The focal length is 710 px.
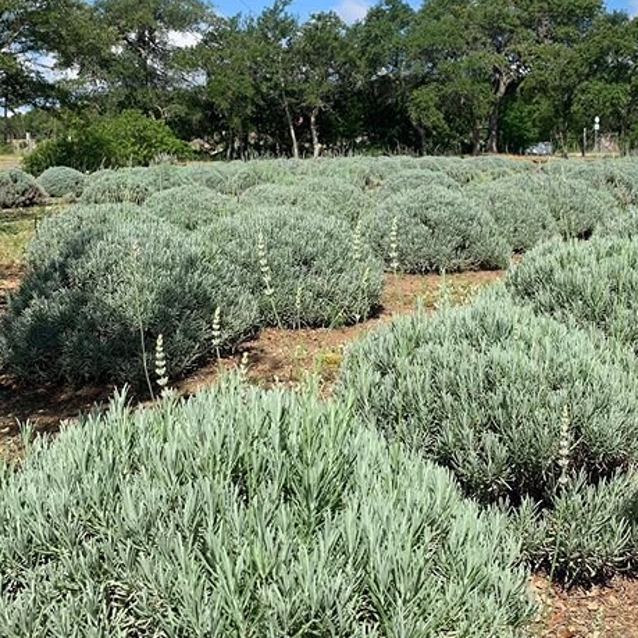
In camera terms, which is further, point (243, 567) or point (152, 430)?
point (152, 430)

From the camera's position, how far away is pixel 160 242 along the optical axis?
5.17 meters

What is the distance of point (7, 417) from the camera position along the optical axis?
4.19 meters

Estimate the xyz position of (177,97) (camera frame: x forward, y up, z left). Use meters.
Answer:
(44.60, 13.93, 8.91)

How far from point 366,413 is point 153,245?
2692 millimetres

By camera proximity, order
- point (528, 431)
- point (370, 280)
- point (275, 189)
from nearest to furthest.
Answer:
point (528, 431), point (370, 280), point (275, 189)

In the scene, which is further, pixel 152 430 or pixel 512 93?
pixel 512 93

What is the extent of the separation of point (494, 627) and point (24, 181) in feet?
57.0

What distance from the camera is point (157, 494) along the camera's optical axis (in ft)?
5.44

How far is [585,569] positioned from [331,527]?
4.92 ft

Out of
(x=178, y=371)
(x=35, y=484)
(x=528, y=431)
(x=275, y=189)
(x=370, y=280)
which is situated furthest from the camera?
(x=275, y=189)

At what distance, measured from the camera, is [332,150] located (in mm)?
46447

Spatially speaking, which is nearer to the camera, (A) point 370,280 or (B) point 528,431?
(B) point 528,431

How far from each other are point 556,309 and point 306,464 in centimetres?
281

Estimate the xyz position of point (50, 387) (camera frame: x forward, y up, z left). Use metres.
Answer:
(4.66, -0.42, 1.69)

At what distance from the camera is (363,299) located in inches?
228

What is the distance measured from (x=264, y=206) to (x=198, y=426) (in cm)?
537

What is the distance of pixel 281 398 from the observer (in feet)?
7.01

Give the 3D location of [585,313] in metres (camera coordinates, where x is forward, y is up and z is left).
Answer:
(4.07, 0.03, -1.56)

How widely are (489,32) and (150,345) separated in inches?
1809

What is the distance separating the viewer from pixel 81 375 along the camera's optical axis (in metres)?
4.64

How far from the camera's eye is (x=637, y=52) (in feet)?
136

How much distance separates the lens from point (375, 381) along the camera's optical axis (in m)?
3.07
